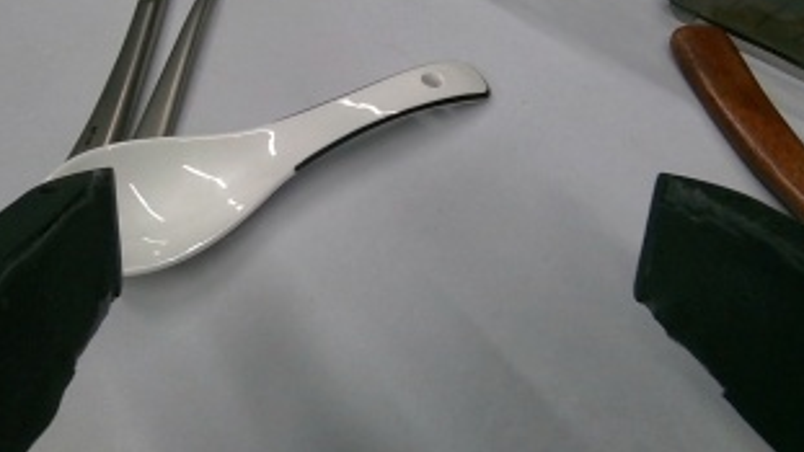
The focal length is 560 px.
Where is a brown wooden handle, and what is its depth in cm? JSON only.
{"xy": [763, 130], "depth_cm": 14.9}
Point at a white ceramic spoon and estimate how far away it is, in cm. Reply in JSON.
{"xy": [252, 156], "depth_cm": 15.7}
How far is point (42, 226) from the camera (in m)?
0.066
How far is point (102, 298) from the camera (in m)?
0.077
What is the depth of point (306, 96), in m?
0.186
